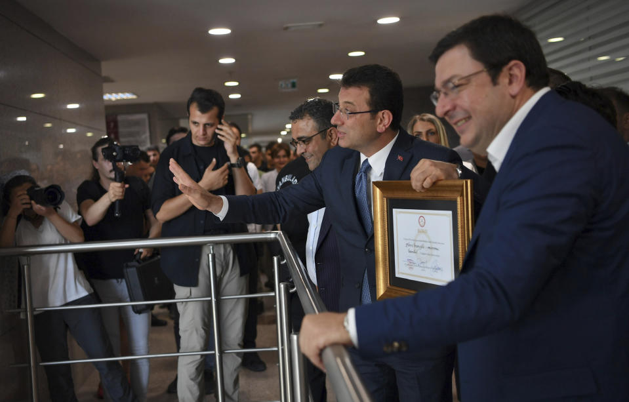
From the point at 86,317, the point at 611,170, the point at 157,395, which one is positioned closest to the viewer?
the point at 611,170

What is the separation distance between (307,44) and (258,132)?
55.3 ft

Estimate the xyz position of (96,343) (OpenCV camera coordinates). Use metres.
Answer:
(-1.28, 0.84, 3.36)

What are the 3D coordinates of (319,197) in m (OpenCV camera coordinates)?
(0.02, -0.02, 2.34)

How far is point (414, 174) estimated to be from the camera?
1657 millimetres

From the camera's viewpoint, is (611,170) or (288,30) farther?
(288,30)

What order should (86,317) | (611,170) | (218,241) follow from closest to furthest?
(611,170), (218,241), (86,317)

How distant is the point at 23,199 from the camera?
315cm

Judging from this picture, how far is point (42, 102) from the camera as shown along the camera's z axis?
416 centimetres

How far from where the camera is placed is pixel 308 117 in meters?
3.01

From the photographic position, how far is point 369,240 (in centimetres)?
199

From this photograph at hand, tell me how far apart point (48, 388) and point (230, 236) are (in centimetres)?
205

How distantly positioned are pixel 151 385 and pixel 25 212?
5.50ft

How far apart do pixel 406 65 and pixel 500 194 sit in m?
7.27

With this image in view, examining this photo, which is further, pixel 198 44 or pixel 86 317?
pixel 198 44

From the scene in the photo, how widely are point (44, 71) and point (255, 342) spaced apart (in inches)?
107

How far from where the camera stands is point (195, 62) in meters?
6.95

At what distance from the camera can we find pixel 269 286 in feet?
22.7

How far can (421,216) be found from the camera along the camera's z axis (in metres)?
1.71

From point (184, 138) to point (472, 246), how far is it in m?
2.55

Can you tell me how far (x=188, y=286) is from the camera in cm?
315

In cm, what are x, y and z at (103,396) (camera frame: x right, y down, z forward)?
(-150, 139, 406)
